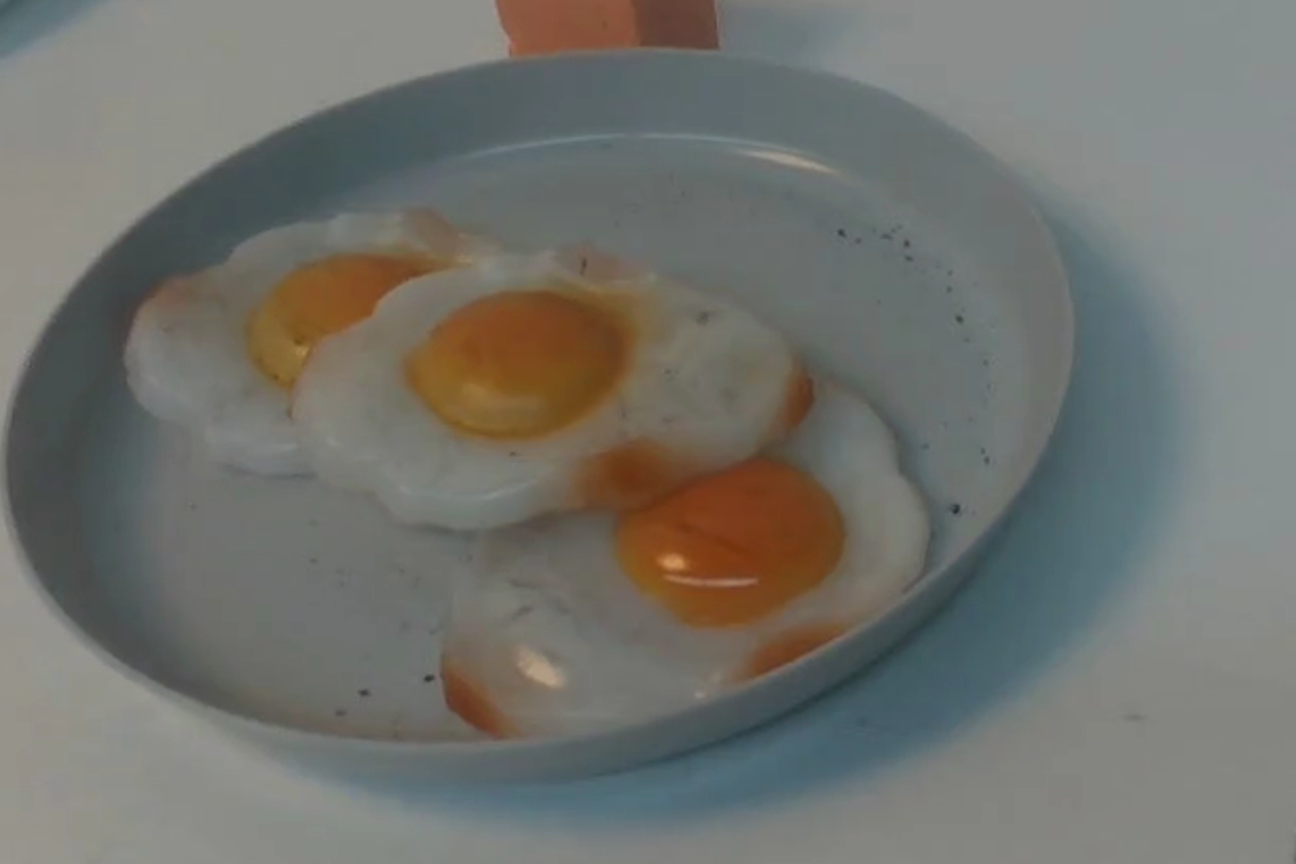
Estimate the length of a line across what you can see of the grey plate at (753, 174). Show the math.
Actual span ≈ 18.1 cm
Edges: (7, 455), (1066, 381)
Span in pixels = √((1066 - 7)² + (455 - 381)²) = 1062 px
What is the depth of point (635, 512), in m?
0.311
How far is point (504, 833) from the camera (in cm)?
28.4
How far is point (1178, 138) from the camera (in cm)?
39.8
